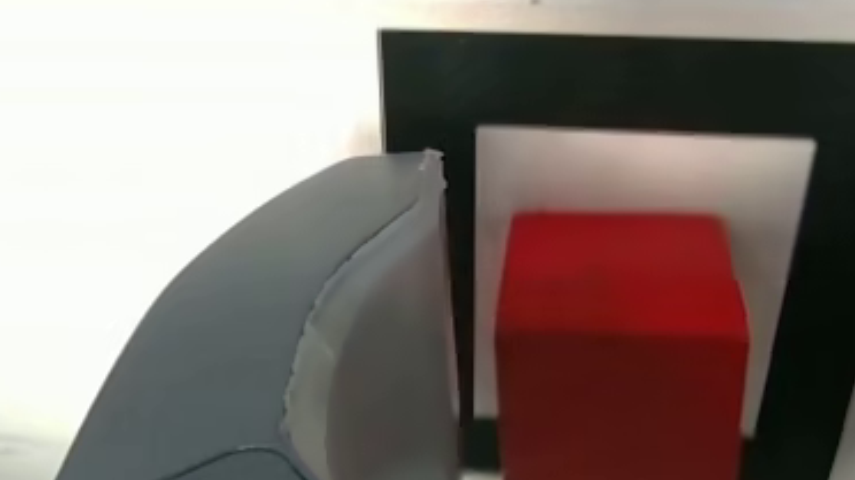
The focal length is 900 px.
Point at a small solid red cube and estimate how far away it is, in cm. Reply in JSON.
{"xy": [624, 322], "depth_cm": 14.5}
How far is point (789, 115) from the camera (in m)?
0.16
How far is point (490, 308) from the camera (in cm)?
18.9
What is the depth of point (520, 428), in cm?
15.6
